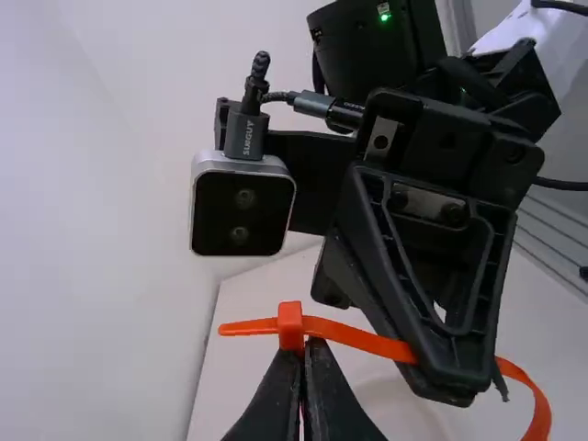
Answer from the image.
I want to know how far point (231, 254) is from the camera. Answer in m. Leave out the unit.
0.16
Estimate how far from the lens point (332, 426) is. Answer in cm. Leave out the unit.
5
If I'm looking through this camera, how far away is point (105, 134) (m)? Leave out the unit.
0.75
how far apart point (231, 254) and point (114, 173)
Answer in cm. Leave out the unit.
68
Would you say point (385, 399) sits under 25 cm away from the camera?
No.
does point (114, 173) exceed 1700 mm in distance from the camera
No.
